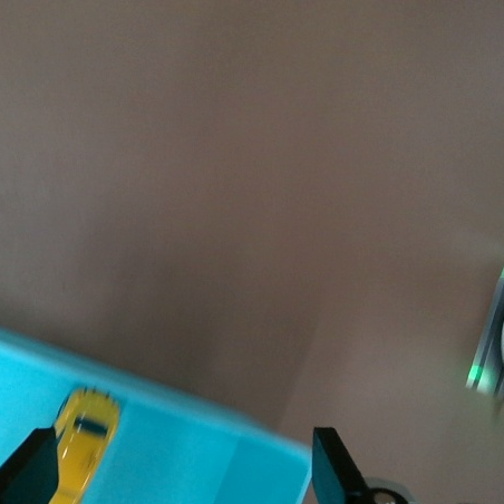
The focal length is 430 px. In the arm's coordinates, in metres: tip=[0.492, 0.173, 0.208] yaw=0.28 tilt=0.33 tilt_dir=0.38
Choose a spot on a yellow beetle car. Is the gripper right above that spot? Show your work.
Yellow beetle car: pixel (87, 423)
Where the gripper would land: (120, 335)
Gap right in the image ≈ -0.030 m
Gap up in the image ≈ -0.059 m
Image right, in the arm's axes = (cos(yaw), sin(yaw)) = (cos(0.28), sin(0.28)) = (0.961, 0.276)
Image up, in the arm's axes = (-sin(yaw), cos(yaw)) = (-0.276, 0.961)
Move = gap right × image right + gap up × image up = -0.030 × (0.961, 0.276) + (-0.059) × (-0.276, 0.961) = (-0.013, -0.065) m
Goal = tip + move = (0.492, 0.173) + (-0.013, -0.065) = (0.479, 0.108) m
Distance to move = √((-0.013)² + (-0.065)²) = 0.066 m
Lined up (within 0.02 m)? 0.066 ≥ 0.02, so no
